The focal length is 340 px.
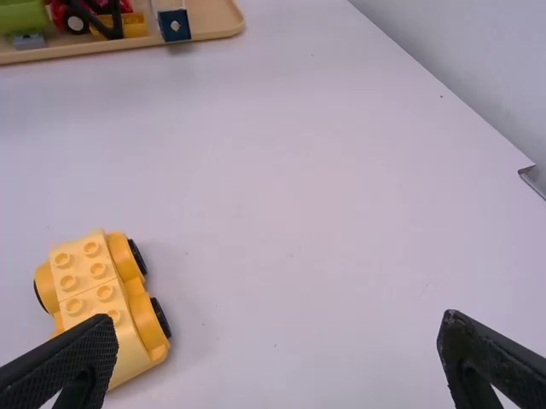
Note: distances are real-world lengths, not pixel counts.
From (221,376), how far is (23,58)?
411mm

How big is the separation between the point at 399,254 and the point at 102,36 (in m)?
0.421

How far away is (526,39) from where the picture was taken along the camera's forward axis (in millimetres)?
331

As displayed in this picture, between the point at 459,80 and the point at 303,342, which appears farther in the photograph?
the point at 459,80

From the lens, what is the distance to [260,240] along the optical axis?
0.842 feet

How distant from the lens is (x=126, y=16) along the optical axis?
40.2 centimetres

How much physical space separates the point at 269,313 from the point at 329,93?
26.3cm

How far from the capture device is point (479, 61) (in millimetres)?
383

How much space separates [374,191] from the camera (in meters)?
0.294

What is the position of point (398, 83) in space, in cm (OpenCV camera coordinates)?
(15.0, -15.1, 40.1)

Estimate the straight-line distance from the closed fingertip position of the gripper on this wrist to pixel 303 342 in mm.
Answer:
130

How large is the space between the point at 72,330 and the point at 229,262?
6.49 inches

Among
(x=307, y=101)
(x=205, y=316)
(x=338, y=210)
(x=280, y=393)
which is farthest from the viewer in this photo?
(x=307, y=101)

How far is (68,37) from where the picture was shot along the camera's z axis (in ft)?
1.349

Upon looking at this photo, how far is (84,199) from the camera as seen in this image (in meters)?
0.270

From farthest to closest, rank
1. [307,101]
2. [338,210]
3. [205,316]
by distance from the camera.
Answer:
[307,101] > [338,210] > [205,316]

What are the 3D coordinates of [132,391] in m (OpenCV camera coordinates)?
(-0.081, 0.105, 0.190)

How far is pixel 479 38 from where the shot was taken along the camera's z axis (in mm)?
376

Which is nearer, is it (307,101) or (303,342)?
(303,342)

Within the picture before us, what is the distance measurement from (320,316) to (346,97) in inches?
10.03

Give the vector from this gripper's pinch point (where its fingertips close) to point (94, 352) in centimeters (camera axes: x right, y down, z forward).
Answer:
(-4.6, 0.2, -1.1)

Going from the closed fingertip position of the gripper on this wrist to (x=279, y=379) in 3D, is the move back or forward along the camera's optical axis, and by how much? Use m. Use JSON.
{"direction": "forward", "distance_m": 0.104}

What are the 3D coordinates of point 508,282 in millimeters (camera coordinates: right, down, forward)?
(175, 55, 247)

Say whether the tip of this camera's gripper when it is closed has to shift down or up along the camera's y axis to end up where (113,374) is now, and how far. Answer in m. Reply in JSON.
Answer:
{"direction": "down", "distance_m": 0.052}

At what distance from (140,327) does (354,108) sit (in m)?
0.300

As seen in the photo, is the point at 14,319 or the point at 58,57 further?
the point at 58,57

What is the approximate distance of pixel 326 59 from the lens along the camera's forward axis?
424 mm
